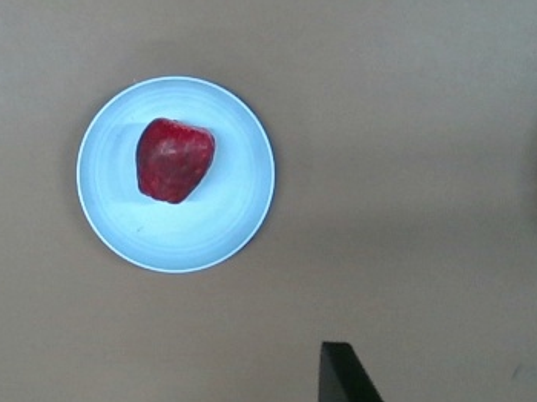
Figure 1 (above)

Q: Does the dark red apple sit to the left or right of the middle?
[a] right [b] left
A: [b] left
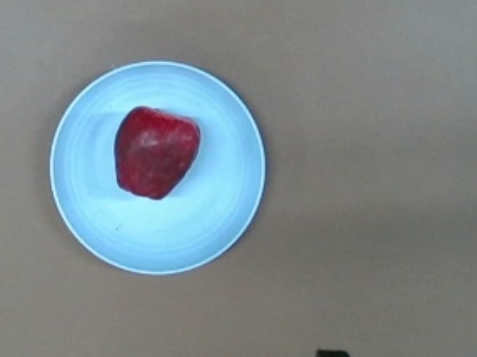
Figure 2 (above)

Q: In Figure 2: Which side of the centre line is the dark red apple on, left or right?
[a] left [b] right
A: [a] left
